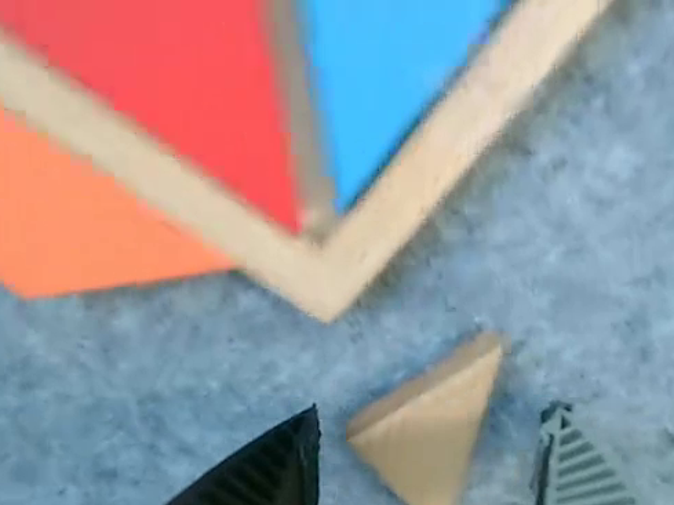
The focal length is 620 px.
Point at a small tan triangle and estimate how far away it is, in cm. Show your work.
Location: (429, 439)
Edges: (368, 404), (478, 438)
Apparent span = sqrt((478 - 368)^2 + (438 - 404)^2) = 115 px
Real span: about 2.2 cm
Distance = focal length * real span / apparent span = 620 * 2.2 / 115 = 11.9 cm
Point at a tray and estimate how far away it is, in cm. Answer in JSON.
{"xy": [331, 269], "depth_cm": 10.0}
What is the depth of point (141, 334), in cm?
11.3
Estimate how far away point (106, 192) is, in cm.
9.3
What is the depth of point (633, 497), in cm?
9.5
